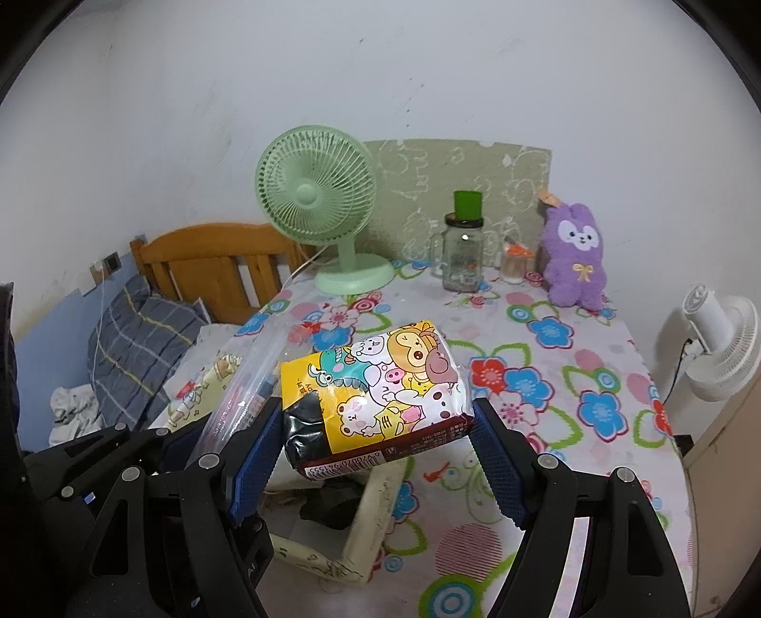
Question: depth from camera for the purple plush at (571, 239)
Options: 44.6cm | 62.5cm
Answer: 44.6cm

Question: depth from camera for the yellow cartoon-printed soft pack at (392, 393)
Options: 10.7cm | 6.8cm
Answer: 10.7cm

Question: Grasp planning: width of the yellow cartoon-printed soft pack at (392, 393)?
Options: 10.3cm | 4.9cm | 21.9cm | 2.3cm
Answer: 4.9cm

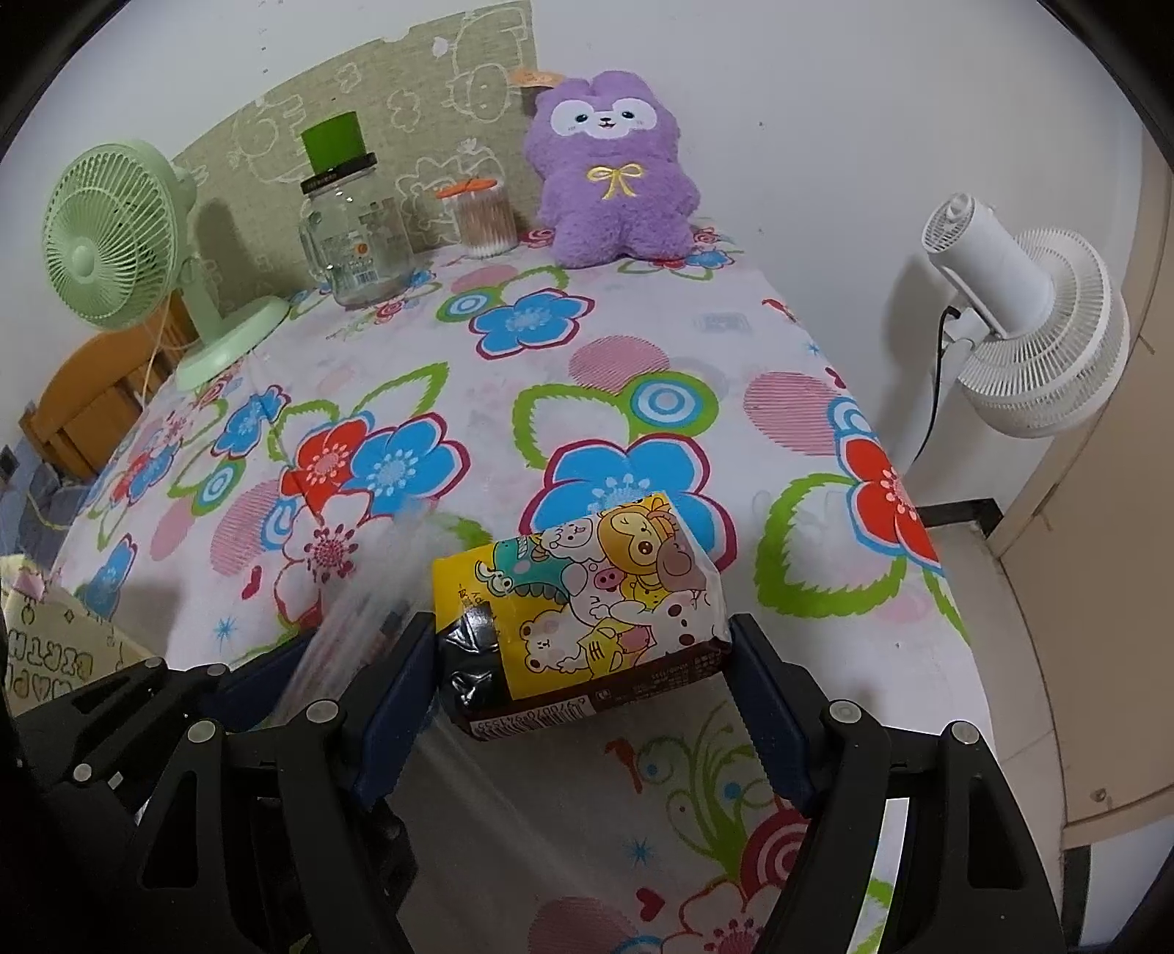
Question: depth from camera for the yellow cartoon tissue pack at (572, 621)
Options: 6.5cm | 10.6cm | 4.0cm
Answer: 10.6cm

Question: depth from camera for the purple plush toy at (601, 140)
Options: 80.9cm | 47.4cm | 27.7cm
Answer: 27.7cm

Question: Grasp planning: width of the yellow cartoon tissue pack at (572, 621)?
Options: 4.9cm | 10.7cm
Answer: 4.9cm

